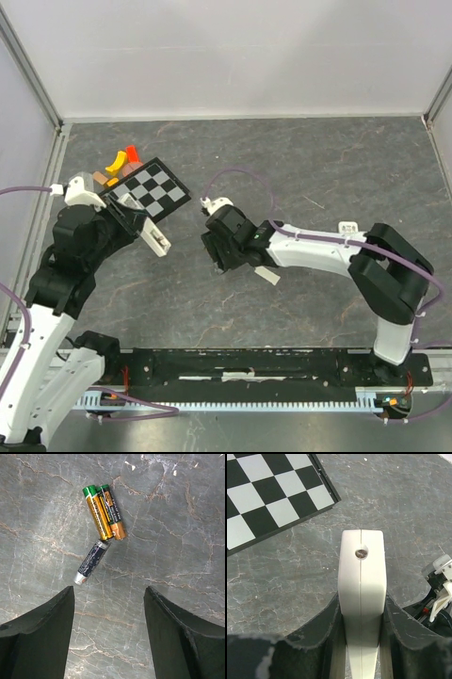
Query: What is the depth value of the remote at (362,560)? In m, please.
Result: 0.097 m
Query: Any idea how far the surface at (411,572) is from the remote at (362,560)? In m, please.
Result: 0.418 m
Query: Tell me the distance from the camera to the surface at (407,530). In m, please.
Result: 0.504 m
